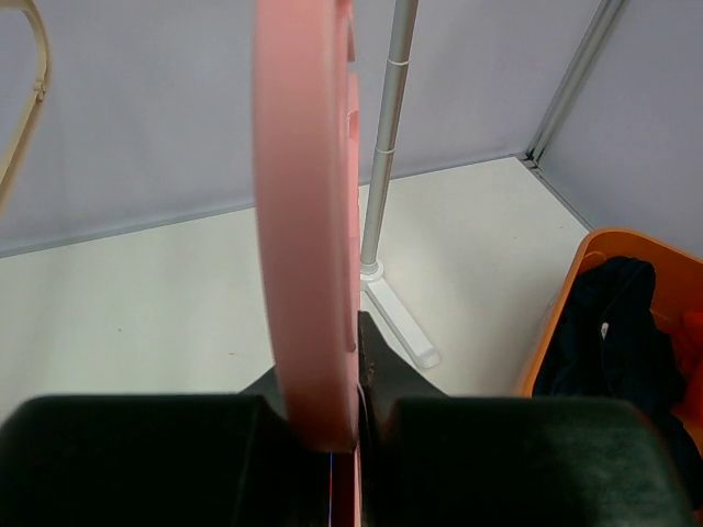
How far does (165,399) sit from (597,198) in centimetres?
101.9

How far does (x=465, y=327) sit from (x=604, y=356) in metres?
0.189

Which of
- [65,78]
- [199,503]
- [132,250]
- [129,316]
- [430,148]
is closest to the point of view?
[199,503]

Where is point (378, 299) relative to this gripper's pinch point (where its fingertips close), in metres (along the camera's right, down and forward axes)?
(0.040, 0.029, 0.499)

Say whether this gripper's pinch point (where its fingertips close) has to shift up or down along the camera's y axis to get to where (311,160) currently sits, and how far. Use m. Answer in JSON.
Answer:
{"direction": "up", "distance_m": 0.032}

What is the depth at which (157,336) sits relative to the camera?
1.941 feet

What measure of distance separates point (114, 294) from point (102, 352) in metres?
0.095

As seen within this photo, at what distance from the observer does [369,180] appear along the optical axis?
0.852 metres

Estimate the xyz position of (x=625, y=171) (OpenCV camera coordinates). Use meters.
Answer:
(0.528, -0.186, 0.822)

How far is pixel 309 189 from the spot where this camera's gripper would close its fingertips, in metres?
0.100

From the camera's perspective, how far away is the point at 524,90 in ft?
2.780

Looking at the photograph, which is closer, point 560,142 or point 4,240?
point 4,240

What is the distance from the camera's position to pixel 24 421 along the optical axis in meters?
0.035

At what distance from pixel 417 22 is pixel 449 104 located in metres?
0.185

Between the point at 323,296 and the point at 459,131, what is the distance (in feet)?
2.887

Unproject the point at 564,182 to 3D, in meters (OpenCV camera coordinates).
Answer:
(0.477, -0.191, 0.961)

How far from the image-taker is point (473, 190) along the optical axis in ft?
2.841

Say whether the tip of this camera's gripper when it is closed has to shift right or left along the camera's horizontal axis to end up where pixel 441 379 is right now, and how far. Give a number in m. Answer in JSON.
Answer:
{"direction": "right", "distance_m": 0.124}

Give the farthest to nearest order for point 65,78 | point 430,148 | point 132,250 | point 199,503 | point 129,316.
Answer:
point 430,148
point 132,250
point 129,316
point 65,78
point 199,503

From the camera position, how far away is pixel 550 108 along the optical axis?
0.913 m

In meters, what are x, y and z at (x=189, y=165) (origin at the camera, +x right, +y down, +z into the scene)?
(-0.262, -0.164, 0.682)

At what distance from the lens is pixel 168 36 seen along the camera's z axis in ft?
1.749

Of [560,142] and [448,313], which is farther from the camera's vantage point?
[560,142]

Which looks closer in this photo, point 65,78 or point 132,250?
point 65,78

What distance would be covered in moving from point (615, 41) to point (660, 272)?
1.522 feet

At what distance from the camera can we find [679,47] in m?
0.689

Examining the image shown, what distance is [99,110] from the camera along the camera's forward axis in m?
0.567
